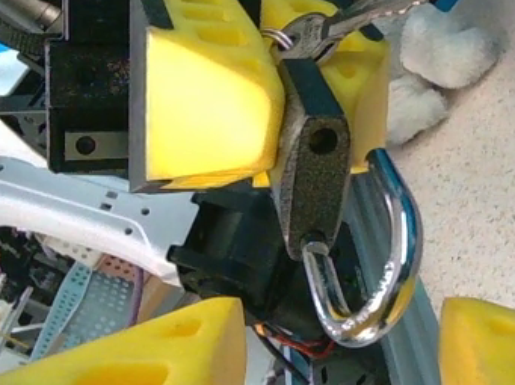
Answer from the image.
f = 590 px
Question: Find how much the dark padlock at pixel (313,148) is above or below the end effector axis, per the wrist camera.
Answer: 0.017 metres up

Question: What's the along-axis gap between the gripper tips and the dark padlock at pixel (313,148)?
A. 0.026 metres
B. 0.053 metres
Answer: A

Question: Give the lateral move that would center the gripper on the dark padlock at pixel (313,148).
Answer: 0.005 metres left

